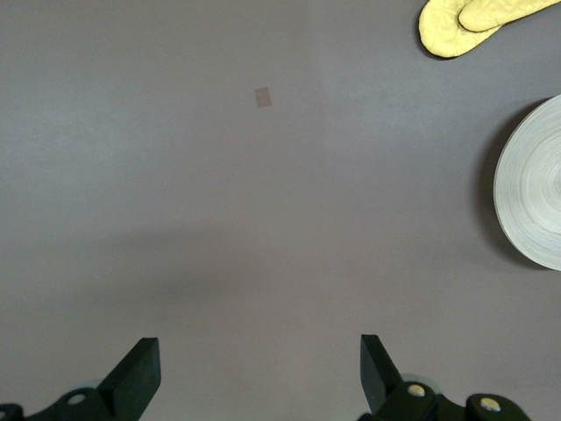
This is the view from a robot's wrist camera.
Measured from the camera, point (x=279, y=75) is 55.6 cm away.
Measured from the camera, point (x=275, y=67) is 55.4 cm away.
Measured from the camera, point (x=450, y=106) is 56.0 cm away.
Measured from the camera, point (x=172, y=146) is 57.5 cm away.
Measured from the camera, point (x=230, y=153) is 57.6 cm away.
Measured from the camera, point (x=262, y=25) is 54.5 cm away.
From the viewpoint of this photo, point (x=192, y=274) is 60.9 cm away.
